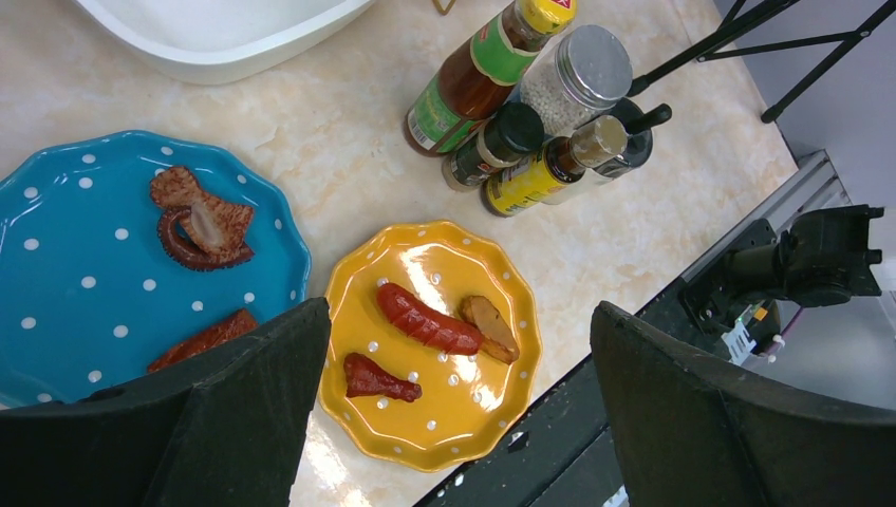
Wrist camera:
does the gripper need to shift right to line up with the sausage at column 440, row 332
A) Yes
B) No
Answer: B
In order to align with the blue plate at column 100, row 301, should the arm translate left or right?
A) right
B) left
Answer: B
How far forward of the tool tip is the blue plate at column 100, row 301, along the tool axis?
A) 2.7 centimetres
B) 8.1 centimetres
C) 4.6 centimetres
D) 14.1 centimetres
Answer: B
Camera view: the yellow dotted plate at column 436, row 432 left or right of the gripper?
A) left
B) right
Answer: A
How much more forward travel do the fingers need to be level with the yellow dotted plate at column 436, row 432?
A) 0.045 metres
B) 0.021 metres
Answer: A
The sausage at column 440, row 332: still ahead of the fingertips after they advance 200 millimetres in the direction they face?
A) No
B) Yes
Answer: A
